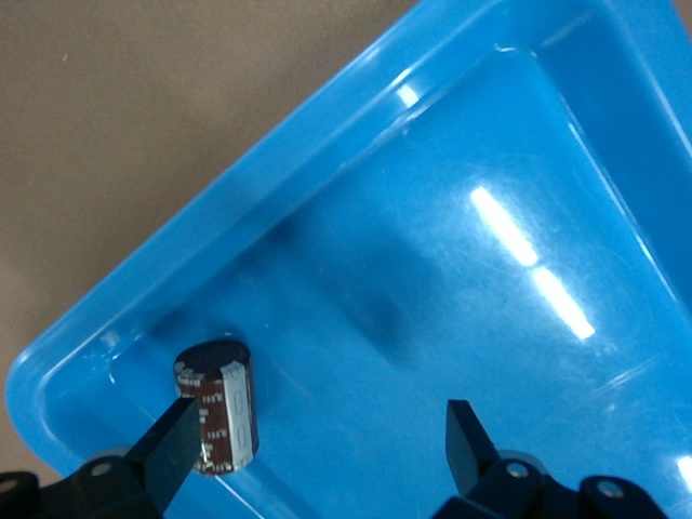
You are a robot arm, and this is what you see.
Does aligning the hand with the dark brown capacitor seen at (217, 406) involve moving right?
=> Nope
